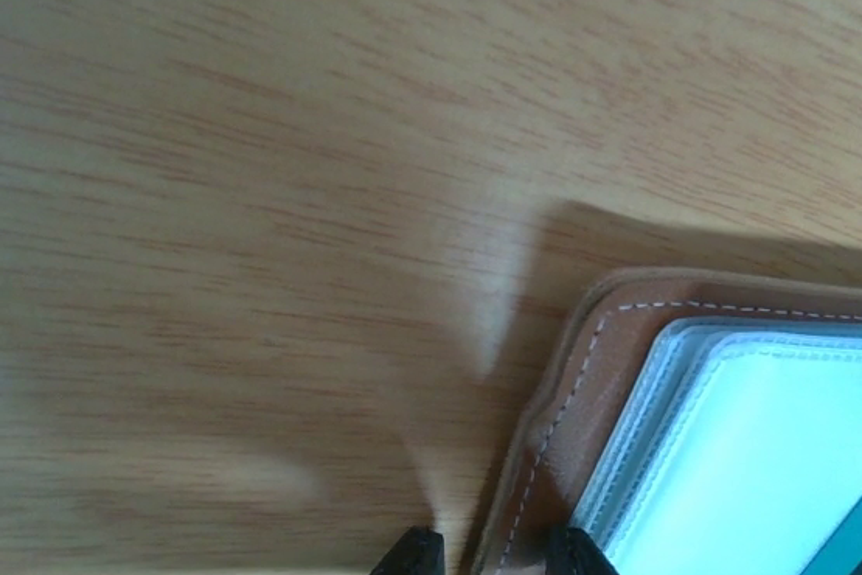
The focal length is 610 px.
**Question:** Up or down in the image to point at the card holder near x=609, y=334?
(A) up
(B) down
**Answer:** A

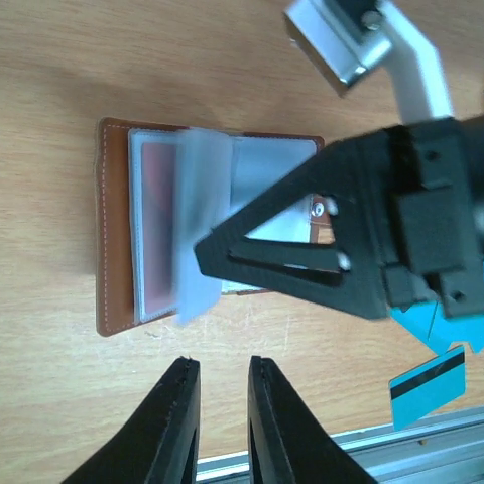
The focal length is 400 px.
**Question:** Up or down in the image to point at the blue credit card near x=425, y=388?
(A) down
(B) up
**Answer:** A

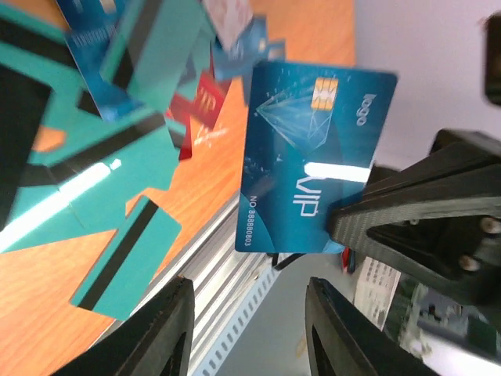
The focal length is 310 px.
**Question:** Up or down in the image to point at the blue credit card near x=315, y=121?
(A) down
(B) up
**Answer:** B

